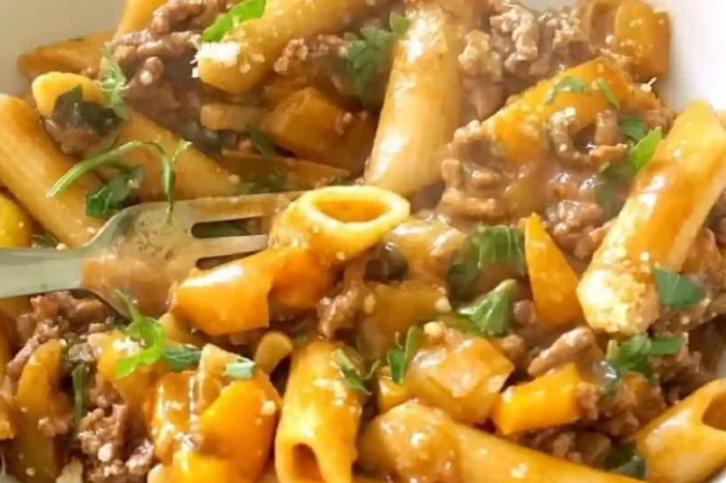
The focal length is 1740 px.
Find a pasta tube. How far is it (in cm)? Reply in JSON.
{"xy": [317, 431], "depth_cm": 23.4}
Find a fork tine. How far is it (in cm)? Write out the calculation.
Position in the image: (236, 207)
Opposite edges: (181, 213), (301, 192)
Span in pixels = √((301 − 181)² + (213 − 192)²) = 122 px
True span ≈ 1.9 cm
Distance from the camera = focal length × true span ÷ span in pixels = 1740 × 1.9 ÷ 122 = 27.1 cm
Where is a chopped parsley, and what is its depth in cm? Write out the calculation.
Position in the image: (114, 156)
Opposite edges: (51, 186), (188, 146)
Span in pixels = √((188 − 51)² + (186 − 146)²) = 143 px
True span ≈ 2.2 cm
Distance from the camera = focal length × true span ÷ span in pixels = 1740 × 2.2 ÷ 143 = 26.8 cm
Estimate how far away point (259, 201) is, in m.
0.271
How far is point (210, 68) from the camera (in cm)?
27.2
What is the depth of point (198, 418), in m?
0.237
